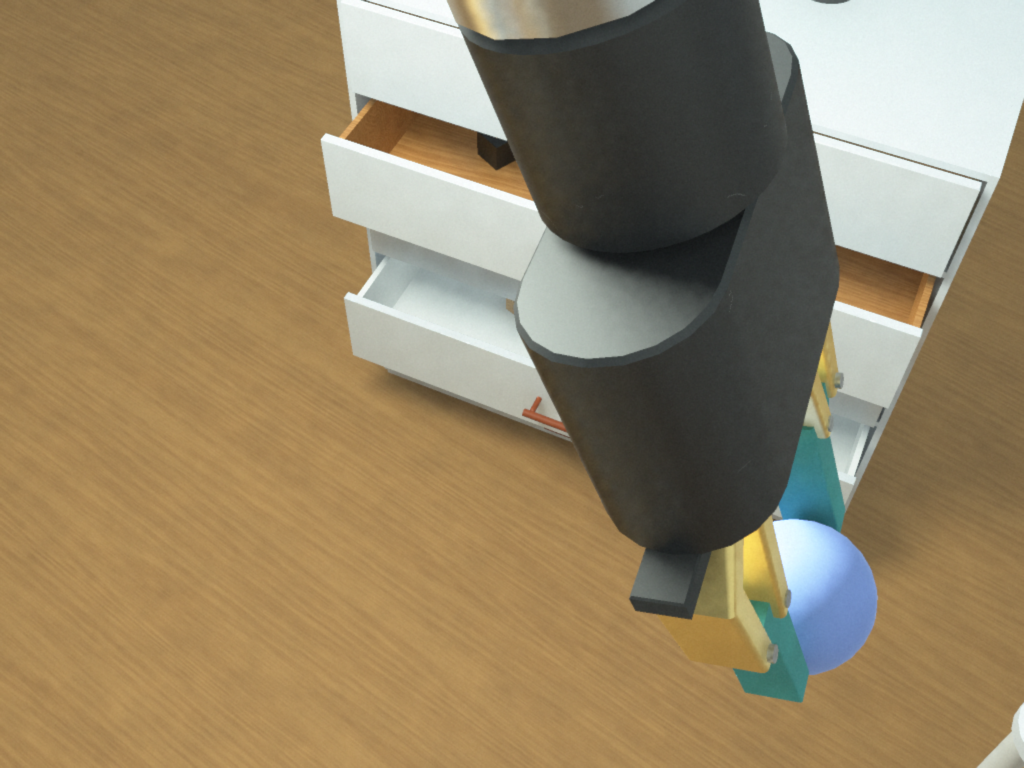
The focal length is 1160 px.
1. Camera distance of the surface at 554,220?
0.7 ft.
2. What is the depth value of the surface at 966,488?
5.8 ft.
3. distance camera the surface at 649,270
0.7 ft.
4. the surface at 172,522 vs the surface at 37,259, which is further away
The surface at 37,259.
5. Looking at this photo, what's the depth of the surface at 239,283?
6.5 ft.
